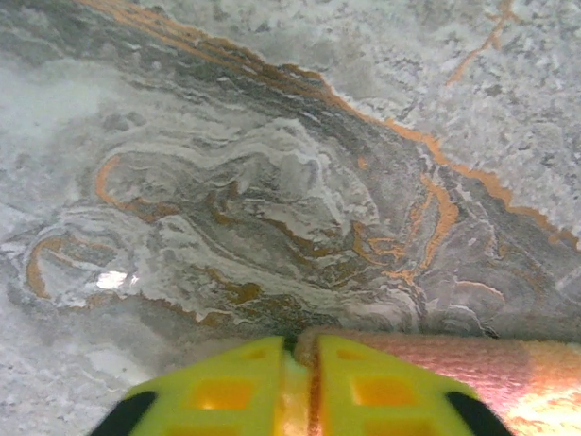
> Find the depth of pixel (240, 349).
(1) 38 mm
(2) 81 mm
(2)
> Depth estimate for pixel (452, 127), please.
(1) 79 mm
(2) 38 mm
(1)
> Work out how far pixel (240, 349) is from pixel (452, 127).
(1) 123 mm
(2) 36 mm
(3) 66 mm
(4) 19 mm
(3)
> How far would I have to move to get from pixel (345, 120) to pixel (168, 120) in a straight line?
(1) 35 mm
(2) 16 mm
(3) 11 mm
(4) 24 mm
(1)
> What is the depth value of pixel (345, 120)?
(1) 274 mm
(2) 76 mm
(3) 520 mm
(4) 144 mm
(2)
> Checking: how far is pixel (108, 237) from my camera right now?
(1) 79 mm
(2) 616 mm
(3) 311 mm
(4) 157 mm
(1)
